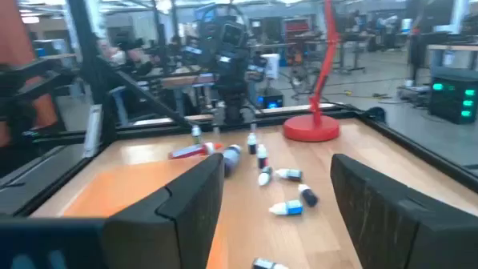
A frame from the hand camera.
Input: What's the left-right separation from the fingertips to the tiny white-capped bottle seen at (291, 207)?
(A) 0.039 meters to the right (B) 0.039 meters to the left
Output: (A) 0.039 meters to the right
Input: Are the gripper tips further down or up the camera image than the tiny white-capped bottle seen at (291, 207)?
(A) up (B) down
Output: (A) up
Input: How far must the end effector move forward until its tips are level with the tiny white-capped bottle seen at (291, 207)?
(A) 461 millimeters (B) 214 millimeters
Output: (B) 214 millimeters
